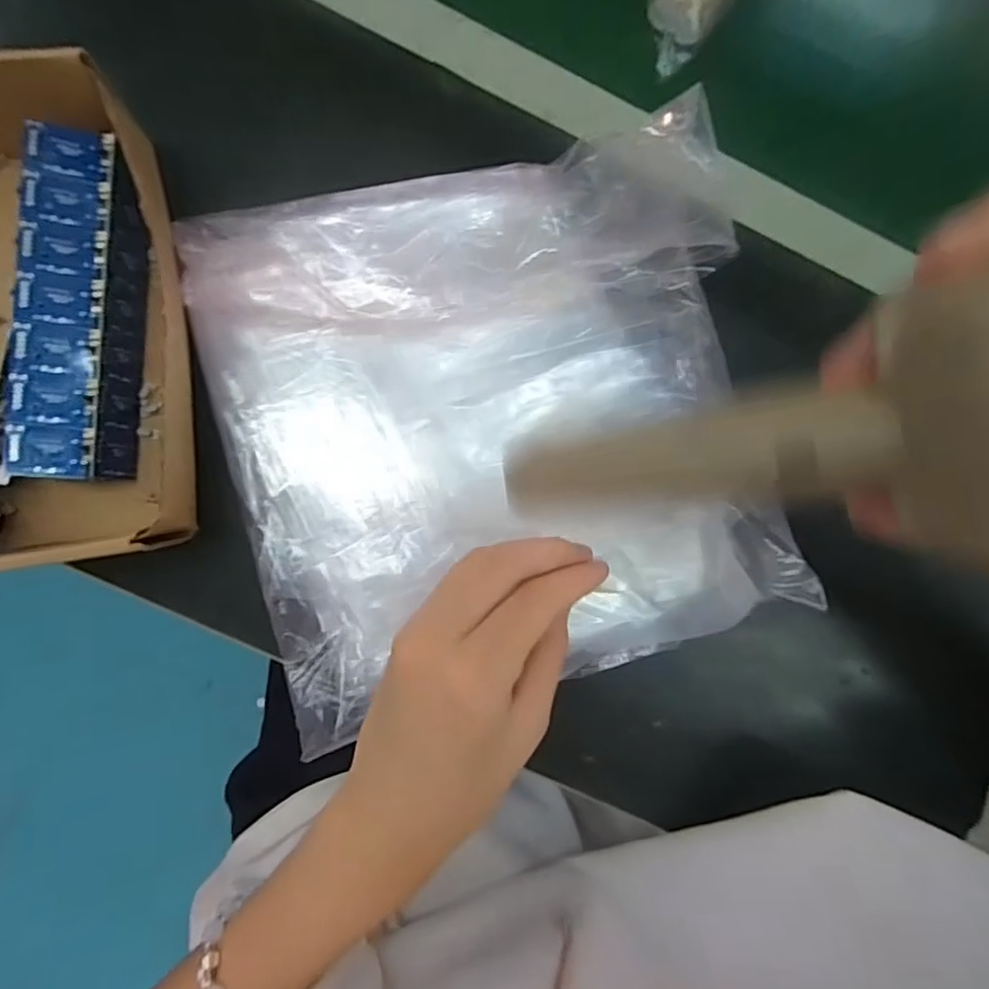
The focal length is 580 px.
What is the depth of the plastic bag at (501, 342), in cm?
27.4
